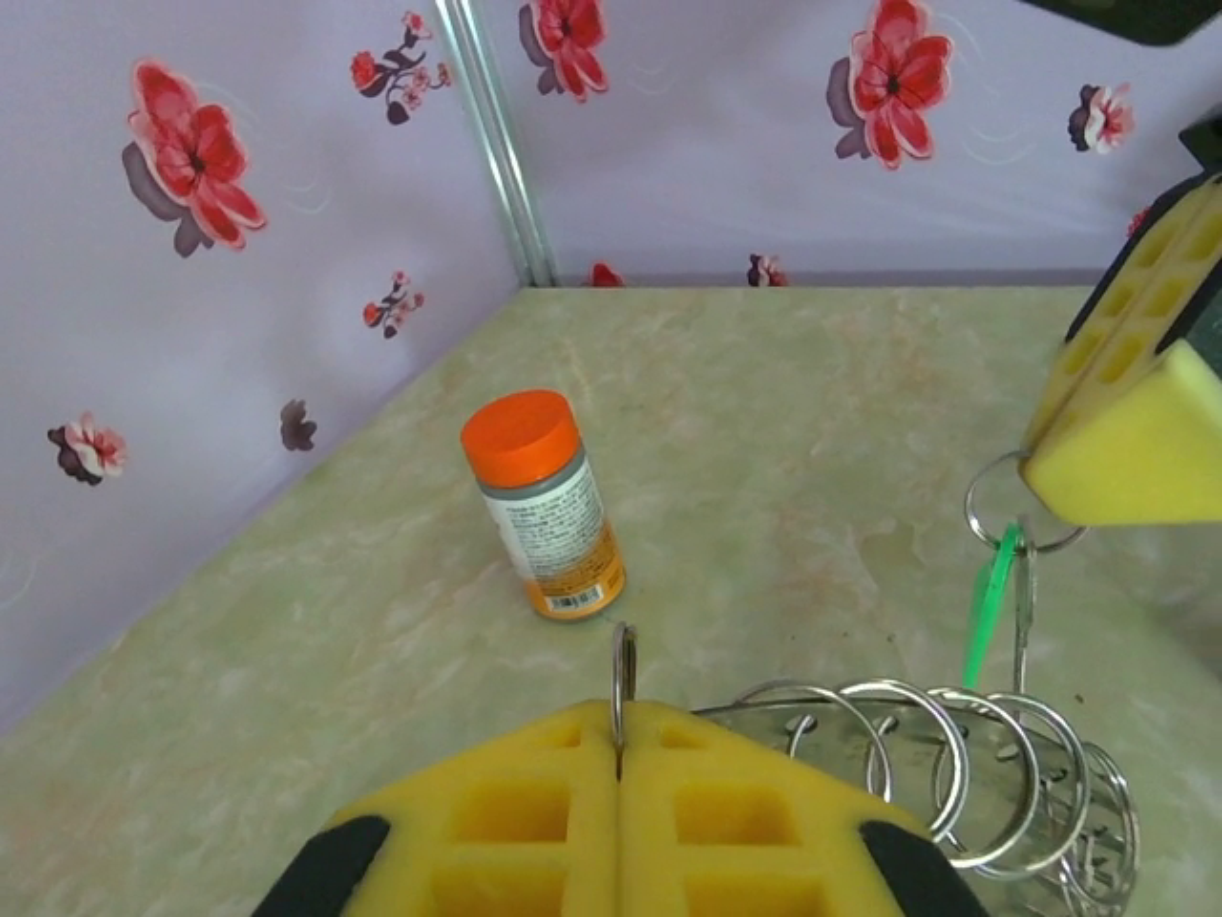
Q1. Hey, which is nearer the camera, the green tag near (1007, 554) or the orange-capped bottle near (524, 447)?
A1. the green tag

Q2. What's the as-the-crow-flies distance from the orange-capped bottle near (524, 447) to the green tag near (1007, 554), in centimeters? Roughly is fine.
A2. about 20 cm

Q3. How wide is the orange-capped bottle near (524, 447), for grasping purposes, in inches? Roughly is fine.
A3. about 2 in

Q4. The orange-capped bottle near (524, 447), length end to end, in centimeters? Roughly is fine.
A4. about 12 cm

